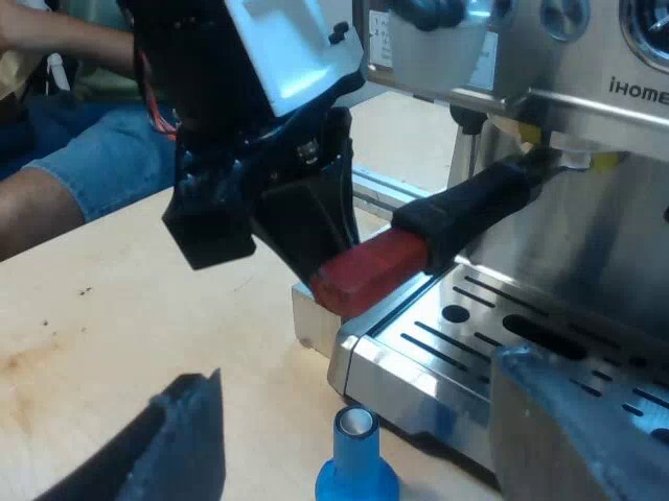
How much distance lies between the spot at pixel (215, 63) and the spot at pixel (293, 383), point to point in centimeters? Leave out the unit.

30.8

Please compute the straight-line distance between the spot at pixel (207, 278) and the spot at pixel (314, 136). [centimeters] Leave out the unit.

38.3

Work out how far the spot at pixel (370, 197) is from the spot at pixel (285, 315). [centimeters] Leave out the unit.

18.1

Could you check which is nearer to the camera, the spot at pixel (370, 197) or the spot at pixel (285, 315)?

spot at pixel (285, 315)

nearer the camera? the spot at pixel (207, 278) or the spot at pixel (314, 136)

spot at pixel (314, 136)

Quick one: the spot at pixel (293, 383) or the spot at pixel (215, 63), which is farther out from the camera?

spot at pixel (293, 383)

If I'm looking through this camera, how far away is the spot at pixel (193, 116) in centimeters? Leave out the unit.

21.2

